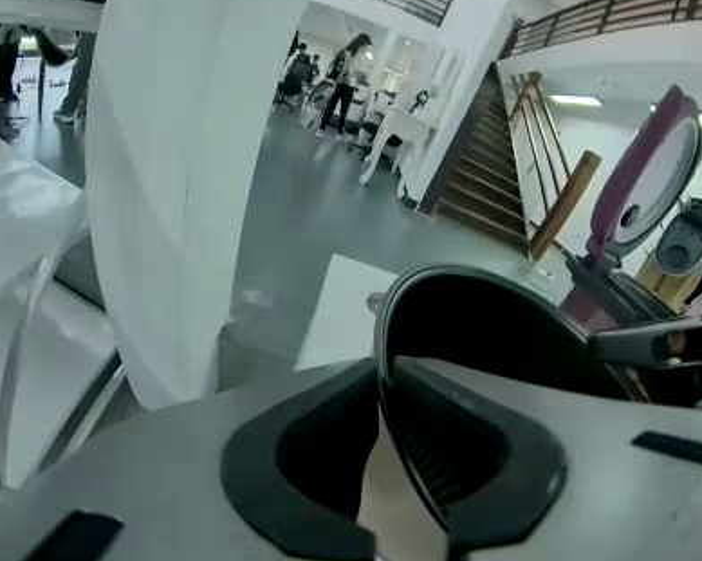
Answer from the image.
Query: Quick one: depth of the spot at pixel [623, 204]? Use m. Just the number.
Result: 0.246
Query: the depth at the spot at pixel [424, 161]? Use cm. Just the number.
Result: 215.5
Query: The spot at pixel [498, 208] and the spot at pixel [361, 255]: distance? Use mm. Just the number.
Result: 1921
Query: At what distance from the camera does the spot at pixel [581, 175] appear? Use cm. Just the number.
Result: 194.4
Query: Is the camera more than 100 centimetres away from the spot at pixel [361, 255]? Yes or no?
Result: yes
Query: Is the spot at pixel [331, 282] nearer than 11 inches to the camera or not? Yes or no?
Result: no
